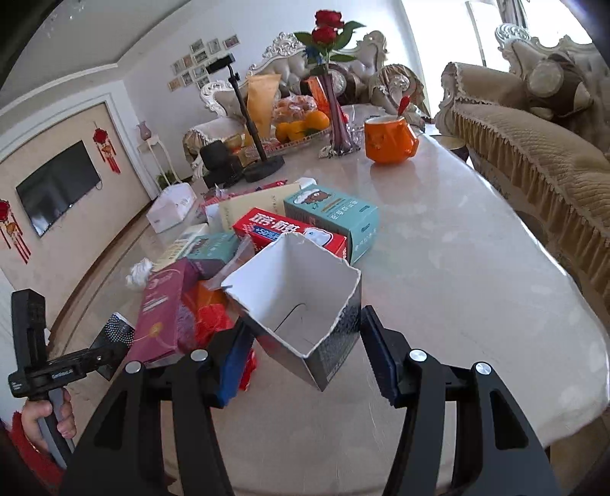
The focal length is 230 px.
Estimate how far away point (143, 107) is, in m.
2.335
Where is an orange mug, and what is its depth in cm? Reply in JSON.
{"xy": [389, 141], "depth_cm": 35.4}
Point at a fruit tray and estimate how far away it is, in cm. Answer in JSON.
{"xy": [301, 126], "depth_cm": 61.2}
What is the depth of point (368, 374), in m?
0.141
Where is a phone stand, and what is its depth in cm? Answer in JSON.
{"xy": [263, 168], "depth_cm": 53.7}
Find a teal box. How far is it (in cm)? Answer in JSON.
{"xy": [336, 217], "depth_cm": 20.2}
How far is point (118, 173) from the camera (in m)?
2.369
